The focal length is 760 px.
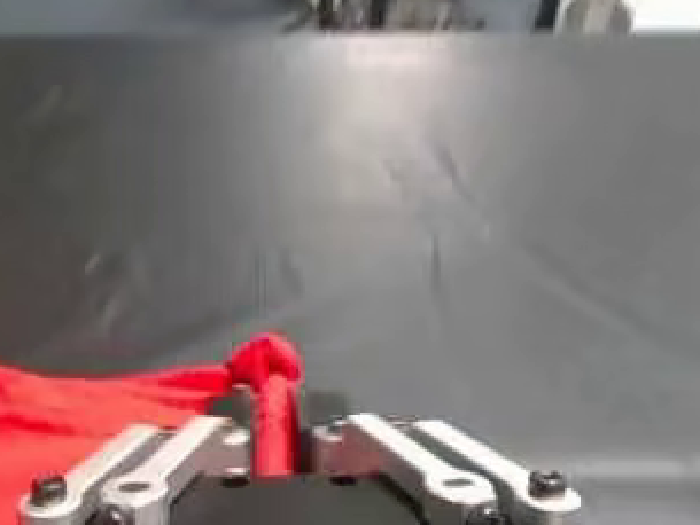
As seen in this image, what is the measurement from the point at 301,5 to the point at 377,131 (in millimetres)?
2758

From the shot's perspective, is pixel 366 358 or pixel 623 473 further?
pixel 366 358

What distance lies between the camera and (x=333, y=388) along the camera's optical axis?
247mm

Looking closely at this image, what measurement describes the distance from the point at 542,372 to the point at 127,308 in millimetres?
145

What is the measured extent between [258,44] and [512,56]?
0.512 ft

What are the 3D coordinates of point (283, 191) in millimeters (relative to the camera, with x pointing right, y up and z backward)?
(-31, 32, -338)

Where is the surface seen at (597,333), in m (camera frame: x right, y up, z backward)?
(0.084, -0.024, -0.277)

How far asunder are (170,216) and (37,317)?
7.7 centimetres

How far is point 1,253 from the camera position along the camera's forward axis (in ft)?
0.956

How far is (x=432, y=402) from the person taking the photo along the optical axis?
246 mm

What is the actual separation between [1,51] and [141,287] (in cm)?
27.0

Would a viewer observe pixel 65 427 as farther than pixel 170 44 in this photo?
No

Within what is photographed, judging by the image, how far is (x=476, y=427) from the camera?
23.9 cm

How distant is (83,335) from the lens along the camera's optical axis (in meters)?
0.258

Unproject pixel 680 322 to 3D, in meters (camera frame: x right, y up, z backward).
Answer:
(0.114, -0.020, -0.284)

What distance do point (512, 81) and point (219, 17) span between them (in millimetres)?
2633

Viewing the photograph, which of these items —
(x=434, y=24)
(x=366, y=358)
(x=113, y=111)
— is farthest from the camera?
(x=434, y=24)

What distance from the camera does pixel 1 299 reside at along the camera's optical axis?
27.0 centimetres

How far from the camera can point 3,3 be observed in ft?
9.697

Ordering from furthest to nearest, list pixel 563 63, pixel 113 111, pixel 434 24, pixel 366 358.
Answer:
pixel 434 24 > pixel 563 63 > pixel 113 111 > pixel 366 358

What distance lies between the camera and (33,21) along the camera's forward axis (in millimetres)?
2790

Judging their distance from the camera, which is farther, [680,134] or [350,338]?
[680,134]

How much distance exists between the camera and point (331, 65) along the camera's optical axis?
45.3 cm
